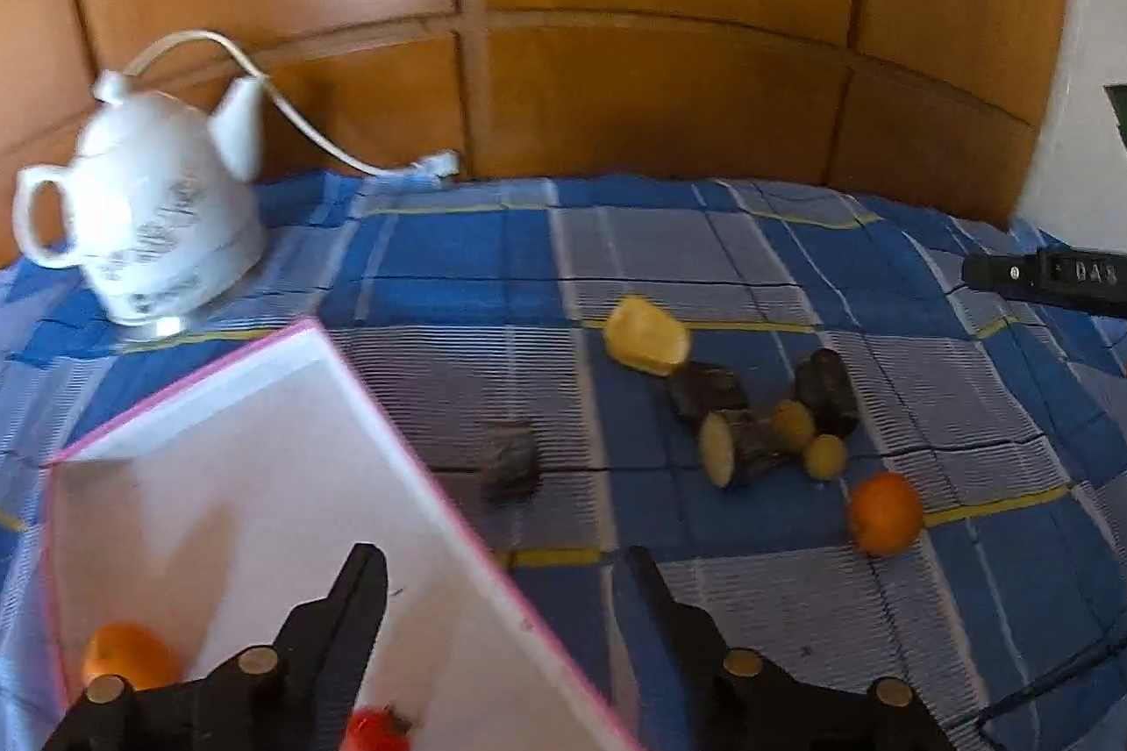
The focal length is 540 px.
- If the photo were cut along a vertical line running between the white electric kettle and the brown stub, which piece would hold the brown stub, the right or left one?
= right
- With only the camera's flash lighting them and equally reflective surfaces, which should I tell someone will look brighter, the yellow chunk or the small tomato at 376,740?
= the small tomato
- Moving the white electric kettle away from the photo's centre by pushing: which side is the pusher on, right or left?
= right
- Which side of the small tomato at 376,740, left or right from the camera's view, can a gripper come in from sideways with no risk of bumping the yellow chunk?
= left
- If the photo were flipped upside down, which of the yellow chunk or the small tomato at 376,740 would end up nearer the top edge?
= the small tomato
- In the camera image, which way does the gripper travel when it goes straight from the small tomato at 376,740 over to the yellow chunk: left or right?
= right
